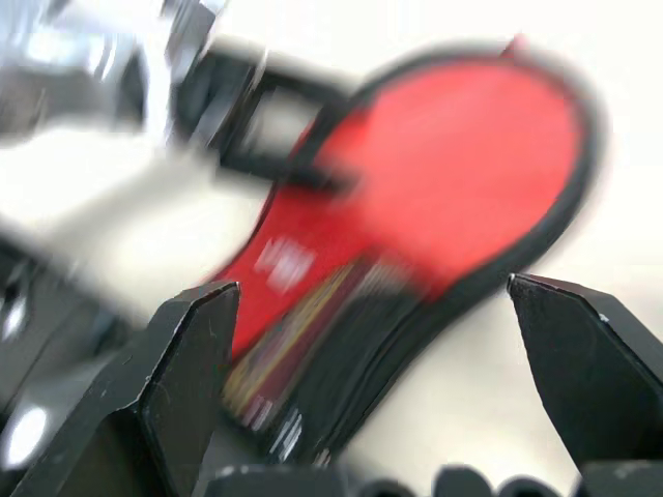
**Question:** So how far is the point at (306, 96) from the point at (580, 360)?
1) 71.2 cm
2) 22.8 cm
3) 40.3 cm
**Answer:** 2

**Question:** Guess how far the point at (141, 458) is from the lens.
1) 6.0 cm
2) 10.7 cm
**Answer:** 1

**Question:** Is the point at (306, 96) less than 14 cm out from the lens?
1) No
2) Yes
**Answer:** 1

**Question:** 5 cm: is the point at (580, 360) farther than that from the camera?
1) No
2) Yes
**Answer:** 2

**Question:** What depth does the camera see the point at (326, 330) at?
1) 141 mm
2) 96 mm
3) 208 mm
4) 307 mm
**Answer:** 3

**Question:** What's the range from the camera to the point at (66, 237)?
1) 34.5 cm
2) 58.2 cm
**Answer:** 1

